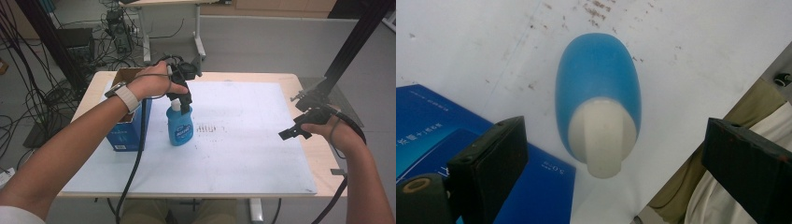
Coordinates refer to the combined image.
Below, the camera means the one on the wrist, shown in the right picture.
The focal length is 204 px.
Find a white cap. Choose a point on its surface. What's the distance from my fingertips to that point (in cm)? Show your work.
Where the fingertips would meet: pixel (611, 125), depth ~ 11.4 cm
White cap: pixel (602, 135), depth ~ 8.8 cm
Ahead = object depth - fingertip depth = 8.8 - 11.4 = -2.6 cm
Right of the fingertips ~ -0.6 cm
Down from the fingertips ~ 0.3 cm
Total distance = sqrt(ahead**2 + right**2 + down**2) = sqrt((-2.6)**2 + (-0.6)**2 + 0.3**2) = 2.7 cm
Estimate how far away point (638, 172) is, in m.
0.324
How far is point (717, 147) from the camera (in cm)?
8.7
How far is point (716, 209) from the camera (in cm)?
39.9
